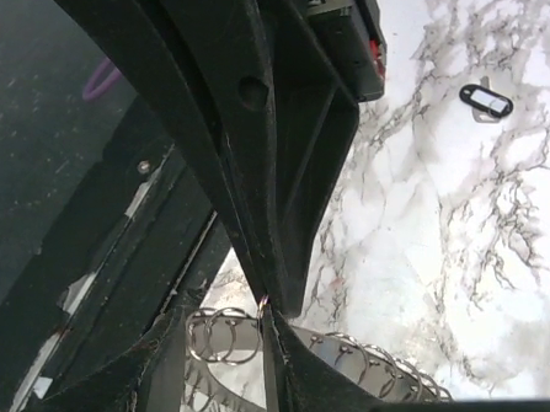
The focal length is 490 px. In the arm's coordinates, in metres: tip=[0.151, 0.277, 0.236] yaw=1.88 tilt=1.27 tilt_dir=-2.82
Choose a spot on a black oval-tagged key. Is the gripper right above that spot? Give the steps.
Black oval-tagged key: pixel (476, 96)
Spot straight below the gripper: (255, 404)
Offset right in the picture ≈ 0.209 m
Offset up in the picture ≈ 0.266 m
Picture right, in the arm's axes = (cos(yaw), sin(yaw)) = (cos(1.88), sin(1.88)) = (-0.304, 0.953)
Picture up, in the arm's axes = (-sin(yaw), cos(yaw)) = (-0.953, -0.304)
Move = offset right · picture right + offset up · picture up = 0.209 · (-0.304, 0.953) + 0.266 · (-0.953, -0.304) = (-0.317, 0.118) m
Target = tip + move = (0.151, 0.277) + (-0.317, 0.118) = (-0.166, 0.395) m
Length of the move = √((-0.317)² + 0.118²) = 0.338 m
Lined up (within 0.02 m)? 0.338 ≥ 0.02, so no
